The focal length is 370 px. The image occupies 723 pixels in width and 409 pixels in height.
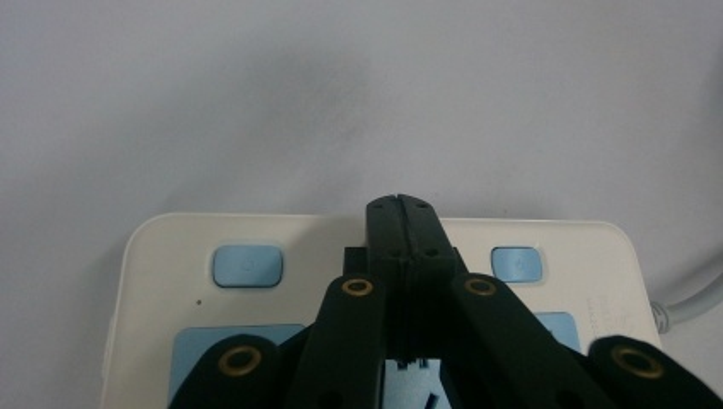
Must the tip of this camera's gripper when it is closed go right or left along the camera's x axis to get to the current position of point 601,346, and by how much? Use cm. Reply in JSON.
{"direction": "right", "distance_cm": 2.9}

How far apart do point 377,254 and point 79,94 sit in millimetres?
137

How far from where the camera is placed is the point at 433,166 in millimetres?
162

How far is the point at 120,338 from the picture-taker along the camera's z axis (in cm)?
9.5

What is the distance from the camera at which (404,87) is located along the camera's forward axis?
172mm

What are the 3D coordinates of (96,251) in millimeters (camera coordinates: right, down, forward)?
(-90, 16, 124)

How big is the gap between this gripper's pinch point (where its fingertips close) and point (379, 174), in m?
0.05

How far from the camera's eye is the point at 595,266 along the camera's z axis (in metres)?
0.13

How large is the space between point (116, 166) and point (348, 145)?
0.287 feet

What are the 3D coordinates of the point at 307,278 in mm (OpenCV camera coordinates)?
(-16, 21, 108)

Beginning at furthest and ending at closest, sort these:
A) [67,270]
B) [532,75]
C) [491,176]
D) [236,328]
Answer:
[532,75], [491,176], [67,270], [236,328]

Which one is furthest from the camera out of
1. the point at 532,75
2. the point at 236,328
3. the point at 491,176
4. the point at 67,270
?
the point at 532,75

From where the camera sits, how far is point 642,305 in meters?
0.13

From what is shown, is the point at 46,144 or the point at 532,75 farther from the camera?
the point at 532,75

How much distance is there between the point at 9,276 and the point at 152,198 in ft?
0.15

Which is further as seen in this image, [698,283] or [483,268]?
[698,283]

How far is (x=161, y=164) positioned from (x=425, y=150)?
107 millimetres

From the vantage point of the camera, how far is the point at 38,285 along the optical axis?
0.12 m

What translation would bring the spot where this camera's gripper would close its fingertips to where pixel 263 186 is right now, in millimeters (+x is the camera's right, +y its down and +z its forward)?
(-48, -15, 30)

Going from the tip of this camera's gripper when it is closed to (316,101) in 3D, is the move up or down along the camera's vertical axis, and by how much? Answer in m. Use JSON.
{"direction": "up", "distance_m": 0.052}

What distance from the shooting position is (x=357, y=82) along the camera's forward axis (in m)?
0.17

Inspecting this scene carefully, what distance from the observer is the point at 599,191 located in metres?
0.18

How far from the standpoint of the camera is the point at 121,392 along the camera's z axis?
0.299ft

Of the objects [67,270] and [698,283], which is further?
[698,283]

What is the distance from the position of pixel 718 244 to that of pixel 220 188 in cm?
23.4

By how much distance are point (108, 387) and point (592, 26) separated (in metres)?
0.28

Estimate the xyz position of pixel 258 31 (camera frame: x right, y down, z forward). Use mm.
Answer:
(-46, -78, 165)
